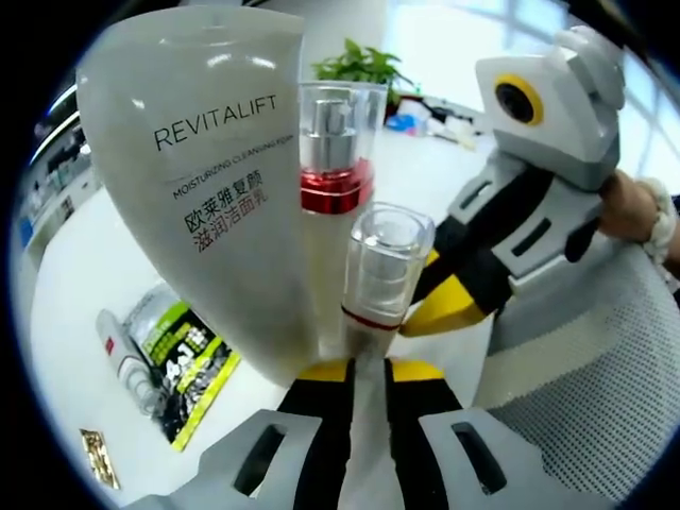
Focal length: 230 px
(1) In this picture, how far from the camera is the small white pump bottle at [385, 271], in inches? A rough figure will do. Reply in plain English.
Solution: 3 inches, roughly.
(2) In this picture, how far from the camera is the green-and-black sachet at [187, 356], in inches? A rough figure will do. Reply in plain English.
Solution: 5 inches, roughly.
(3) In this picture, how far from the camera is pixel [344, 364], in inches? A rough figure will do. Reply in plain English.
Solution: 4 inches, roughly.
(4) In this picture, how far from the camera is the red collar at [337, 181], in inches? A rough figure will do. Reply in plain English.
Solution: 3 inches, roughly.
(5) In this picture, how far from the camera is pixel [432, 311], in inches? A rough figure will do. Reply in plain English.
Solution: 4 inches, roughly.
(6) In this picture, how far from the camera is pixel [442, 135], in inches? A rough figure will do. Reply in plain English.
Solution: 29 inches, roughly.
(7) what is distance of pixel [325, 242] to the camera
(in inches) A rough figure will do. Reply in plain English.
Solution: Depth: 3 inches.
